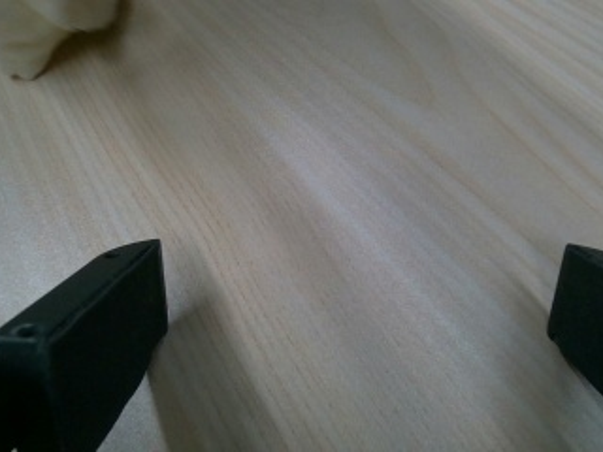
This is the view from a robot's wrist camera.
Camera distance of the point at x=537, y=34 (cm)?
About 14.2 cm
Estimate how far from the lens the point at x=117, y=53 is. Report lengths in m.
About 0.144 m
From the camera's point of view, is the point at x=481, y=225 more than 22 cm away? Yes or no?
No
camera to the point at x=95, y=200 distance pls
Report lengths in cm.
About 11.6 cm
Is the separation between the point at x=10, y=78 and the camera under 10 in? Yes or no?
Yes
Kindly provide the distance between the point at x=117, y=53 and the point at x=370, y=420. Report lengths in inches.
About 5.6 in
